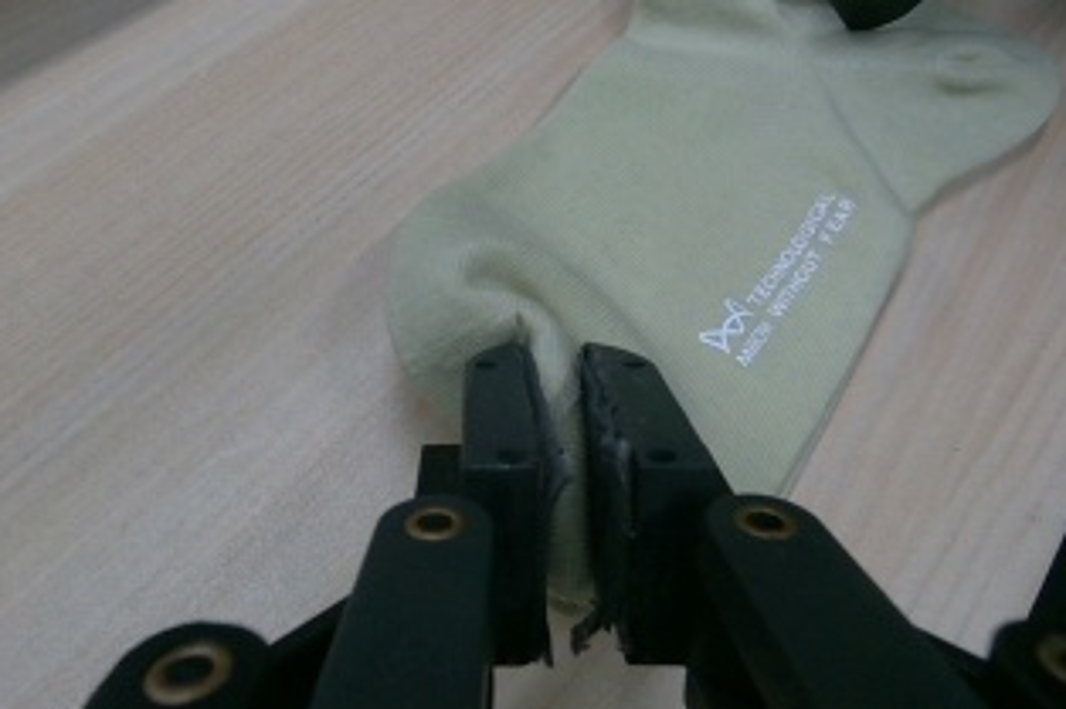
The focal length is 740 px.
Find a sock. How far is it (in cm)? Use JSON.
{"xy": [684, 228], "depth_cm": 15.3}
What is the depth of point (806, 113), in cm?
17.1
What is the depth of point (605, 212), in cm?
15.3
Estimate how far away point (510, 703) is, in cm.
10.9
